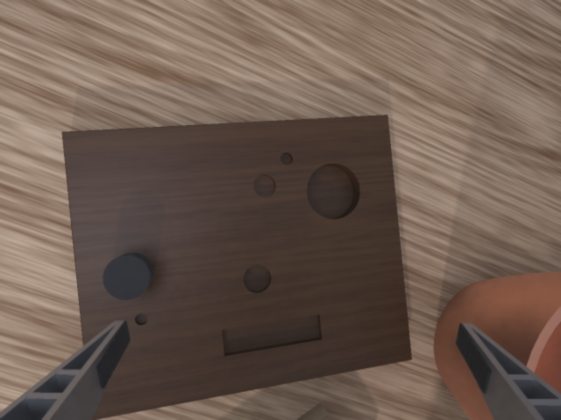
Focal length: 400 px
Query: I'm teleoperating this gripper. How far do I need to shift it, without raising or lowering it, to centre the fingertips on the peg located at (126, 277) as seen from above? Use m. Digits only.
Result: 0.058
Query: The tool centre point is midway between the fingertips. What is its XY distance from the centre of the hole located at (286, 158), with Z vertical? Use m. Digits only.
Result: 0.066
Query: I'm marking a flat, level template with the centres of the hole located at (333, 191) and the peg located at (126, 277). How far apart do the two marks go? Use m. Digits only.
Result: 0.107
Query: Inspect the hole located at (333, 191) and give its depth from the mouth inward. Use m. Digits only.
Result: 0.010
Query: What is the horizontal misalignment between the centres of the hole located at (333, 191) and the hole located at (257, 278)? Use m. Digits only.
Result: 0.060
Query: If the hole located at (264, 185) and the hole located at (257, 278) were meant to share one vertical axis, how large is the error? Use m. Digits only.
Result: 0.047
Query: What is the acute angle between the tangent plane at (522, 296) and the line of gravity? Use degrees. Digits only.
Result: 8
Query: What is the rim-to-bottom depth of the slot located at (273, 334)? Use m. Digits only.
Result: 0.004
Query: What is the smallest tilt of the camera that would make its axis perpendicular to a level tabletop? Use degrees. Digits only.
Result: 12
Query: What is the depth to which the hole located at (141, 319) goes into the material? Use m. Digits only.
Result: 0.003
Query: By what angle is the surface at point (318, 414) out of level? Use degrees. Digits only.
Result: 90
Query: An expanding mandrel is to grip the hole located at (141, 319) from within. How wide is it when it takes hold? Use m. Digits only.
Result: 0.006
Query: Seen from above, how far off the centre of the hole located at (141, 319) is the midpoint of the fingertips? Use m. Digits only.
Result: 0.055
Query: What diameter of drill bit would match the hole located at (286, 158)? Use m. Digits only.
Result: 0.006
